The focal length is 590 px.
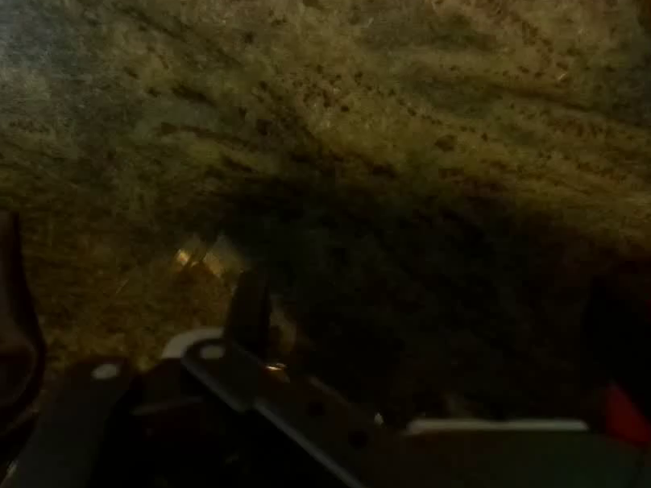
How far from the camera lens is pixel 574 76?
0.321 metres

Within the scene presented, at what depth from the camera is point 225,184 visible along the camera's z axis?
35.7 cm

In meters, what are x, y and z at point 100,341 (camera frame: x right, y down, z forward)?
(-0.156, 0.068, 0.407)

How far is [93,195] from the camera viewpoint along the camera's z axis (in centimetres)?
36.5

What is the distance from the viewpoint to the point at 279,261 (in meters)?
0.375

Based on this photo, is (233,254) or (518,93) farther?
(233,254)

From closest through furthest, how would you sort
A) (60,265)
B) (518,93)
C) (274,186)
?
1. (518,93)
2. (274,186)
3. (60,265)

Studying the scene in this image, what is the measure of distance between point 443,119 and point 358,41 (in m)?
0.065

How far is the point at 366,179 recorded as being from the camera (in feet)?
1.149

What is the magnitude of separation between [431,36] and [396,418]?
0.833 ft

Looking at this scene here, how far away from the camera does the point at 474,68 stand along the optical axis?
0.323 m

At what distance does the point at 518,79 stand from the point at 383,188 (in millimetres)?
96

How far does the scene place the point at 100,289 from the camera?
39.1 centimetres

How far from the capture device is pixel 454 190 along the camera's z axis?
349mm

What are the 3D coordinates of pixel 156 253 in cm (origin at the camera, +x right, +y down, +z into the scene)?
(-10.9, 0.6, 37.8)

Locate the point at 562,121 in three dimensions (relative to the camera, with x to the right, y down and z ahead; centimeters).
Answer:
(13.2, -6.8, 33.0)

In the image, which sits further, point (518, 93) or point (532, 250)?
point (532, 250)

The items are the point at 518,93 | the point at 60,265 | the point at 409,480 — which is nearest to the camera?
the point at 409,480

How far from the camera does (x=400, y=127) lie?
33.7cm

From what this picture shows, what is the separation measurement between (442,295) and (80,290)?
0.238m

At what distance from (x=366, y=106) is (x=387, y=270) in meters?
0.103

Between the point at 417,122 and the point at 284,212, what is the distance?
96 mm

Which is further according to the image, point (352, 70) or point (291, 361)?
point (291, 361)
